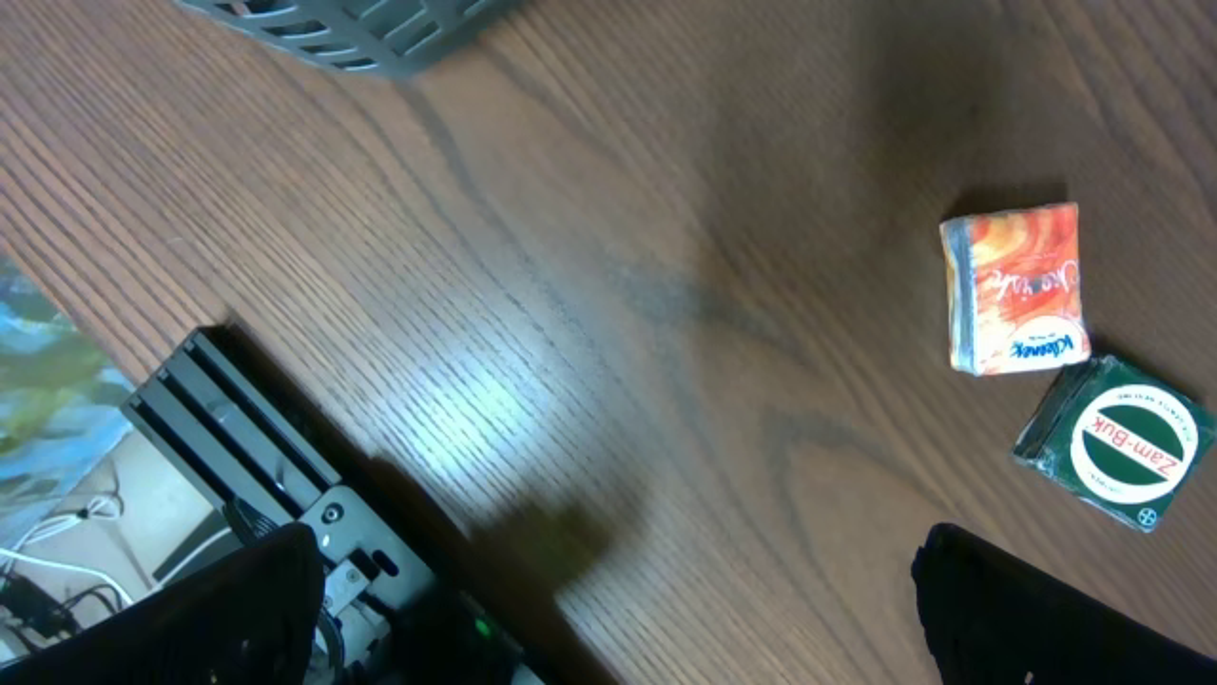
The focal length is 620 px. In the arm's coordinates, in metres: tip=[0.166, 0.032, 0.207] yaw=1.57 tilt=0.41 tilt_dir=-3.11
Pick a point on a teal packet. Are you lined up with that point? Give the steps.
Teal packet: at (1117, 436)
Where the gripper would land: (618, 387)
Error right in the image ≈ 0.233 m
Error up in the image ≈ -0.016 m
Image right, in the arm's axes = (cos(yaw), sin(yaw)) = (cos(1.57), sin(1.57)) = (0.001, 1.000)
Image up, in the arm's axes = (-sin(yaw), cos(yaw)) = (-1.000, 0.001)
Move = error right · image right + error up · image up = 0.233 · (0.001, 1.000) + (-0.016) · (-1.000, 0.001) = (0.016, 0.233) m
Target = tip + move = (0.166, 0.032) + (0.016, 0.233) = (0.182, 0.265) m
Distance to move = √(0.016² + 0.233²) = 0.234 m
Lined up (within 0.02 m)? 0.234 ≥ 0.02, so no
